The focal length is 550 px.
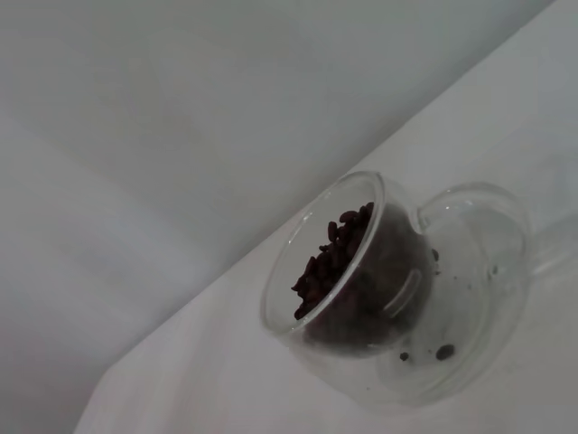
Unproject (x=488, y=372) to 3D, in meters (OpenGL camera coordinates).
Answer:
(0.070, -0.056, -0.200)

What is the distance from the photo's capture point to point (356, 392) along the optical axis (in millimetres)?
255

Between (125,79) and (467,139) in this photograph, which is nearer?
(467,139)

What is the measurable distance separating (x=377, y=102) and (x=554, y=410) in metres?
0.28

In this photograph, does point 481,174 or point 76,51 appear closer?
point 481,174

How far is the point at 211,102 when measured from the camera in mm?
441

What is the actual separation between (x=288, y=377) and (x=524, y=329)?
160 millimetres

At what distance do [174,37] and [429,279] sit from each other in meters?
0.30

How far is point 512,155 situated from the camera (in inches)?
10.36

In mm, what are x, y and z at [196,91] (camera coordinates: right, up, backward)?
(-79, 101, -437)

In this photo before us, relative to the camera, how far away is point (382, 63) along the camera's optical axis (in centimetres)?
39.3

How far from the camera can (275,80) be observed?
419 mm

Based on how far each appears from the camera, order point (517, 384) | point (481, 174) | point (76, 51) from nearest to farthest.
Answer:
point (517, 384), point (481, 174), point (76, 51)

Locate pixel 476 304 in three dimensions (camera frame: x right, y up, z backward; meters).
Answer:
(0.072, -0.034, -0.219)

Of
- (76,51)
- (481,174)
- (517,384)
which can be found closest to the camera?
(517,384)

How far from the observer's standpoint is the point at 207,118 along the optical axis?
452mm

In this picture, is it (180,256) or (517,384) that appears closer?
(517,384)

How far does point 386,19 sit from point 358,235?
8.47 inches

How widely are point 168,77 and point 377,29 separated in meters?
0.17

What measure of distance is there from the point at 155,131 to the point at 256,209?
4.43 inches

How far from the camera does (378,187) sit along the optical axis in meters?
0.20

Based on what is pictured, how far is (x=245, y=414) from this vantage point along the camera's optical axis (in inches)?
13.49

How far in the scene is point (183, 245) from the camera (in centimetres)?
55.9
